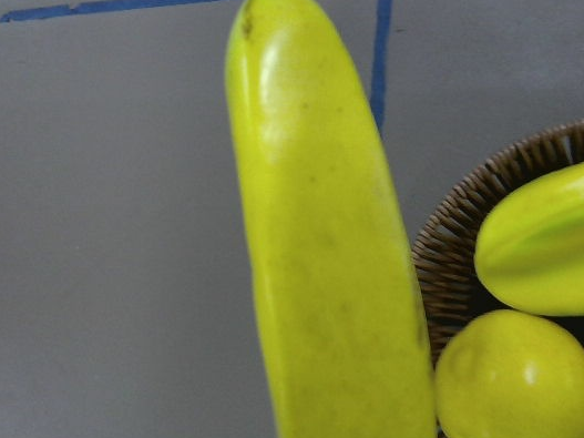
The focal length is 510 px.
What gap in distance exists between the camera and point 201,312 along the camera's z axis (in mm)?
373

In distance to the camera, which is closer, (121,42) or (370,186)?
(370,186)

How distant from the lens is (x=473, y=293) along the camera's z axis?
292mm

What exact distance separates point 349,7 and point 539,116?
145 millimetres

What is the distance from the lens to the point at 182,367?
1.232ft

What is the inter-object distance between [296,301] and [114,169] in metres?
0.321

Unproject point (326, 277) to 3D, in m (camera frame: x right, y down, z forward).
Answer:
(0.008, 0.014, 0.125)

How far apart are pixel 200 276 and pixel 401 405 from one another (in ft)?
0.877

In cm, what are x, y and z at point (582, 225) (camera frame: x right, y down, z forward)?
(12.9, 0.3, 22.6)

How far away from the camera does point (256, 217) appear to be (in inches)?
5.18

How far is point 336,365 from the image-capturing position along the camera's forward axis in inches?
4.87

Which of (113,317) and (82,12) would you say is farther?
(82,12)

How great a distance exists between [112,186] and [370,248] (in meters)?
0.326

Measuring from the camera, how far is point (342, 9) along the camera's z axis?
35.0 cm

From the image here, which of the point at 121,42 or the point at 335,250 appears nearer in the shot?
the point at 335,250

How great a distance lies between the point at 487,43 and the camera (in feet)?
1.035

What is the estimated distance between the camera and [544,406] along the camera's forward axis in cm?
21.9

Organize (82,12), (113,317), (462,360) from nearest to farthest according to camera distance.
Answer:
(462,360), (113,317), (82,12)

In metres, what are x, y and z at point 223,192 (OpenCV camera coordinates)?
(-0.050, -0.019, 0.373)

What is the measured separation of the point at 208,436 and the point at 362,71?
274 millimetres

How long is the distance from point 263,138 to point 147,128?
295 millimetres

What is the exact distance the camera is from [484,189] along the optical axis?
0.896ft

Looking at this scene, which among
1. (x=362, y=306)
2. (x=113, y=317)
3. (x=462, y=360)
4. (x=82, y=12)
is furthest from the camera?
(x=82, y=12)
